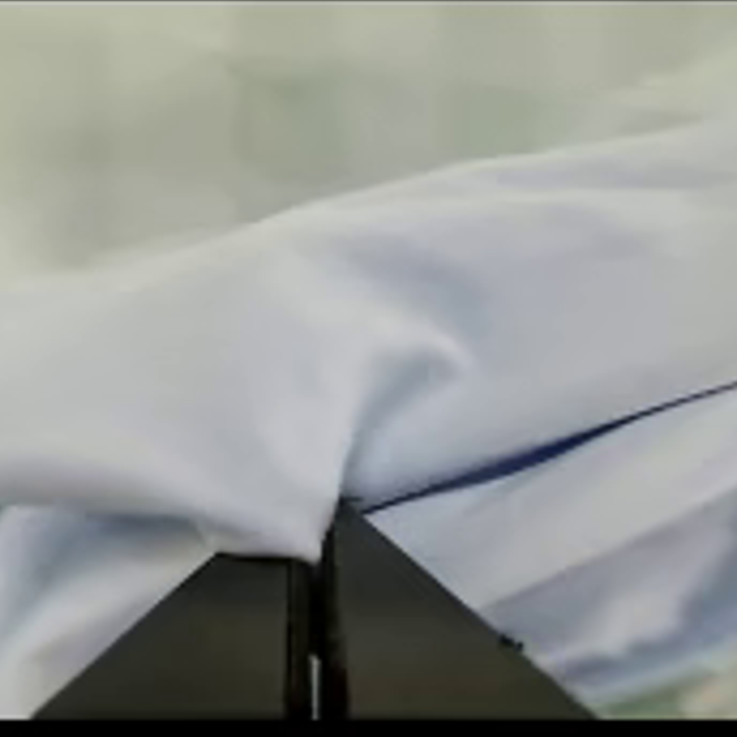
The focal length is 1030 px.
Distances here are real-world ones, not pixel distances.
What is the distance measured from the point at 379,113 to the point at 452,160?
3.1 cm

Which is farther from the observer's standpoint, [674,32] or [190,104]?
[674,32]

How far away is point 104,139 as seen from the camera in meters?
0.298

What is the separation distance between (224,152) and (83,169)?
4.4 cm

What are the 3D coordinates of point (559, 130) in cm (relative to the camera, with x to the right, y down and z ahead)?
(6.9, -8.6, 37.7)

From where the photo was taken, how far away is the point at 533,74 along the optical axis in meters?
0.372

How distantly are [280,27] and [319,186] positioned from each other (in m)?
0.051

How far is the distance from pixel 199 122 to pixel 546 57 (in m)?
0.137

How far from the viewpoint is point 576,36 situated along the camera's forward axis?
1.252ft

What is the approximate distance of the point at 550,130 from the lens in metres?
0.375

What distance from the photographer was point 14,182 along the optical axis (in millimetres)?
286

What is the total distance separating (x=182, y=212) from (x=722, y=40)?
23.9 cm

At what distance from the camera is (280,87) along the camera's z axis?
0.325 meters

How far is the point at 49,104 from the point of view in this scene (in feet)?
0.954

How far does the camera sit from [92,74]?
297 mm

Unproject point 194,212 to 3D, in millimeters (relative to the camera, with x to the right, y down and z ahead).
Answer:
(-53, -47, 311)

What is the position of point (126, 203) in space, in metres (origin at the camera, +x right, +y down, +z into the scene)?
(-0.071, -0.049, 0.301)

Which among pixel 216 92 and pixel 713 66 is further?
pixel 713 66

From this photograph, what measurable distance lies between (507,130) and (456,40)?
0.036 metres

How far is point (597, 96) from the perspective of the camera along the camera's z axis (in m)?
0.386

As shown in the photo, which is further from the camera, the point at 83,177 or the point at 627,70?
the point at 627,70
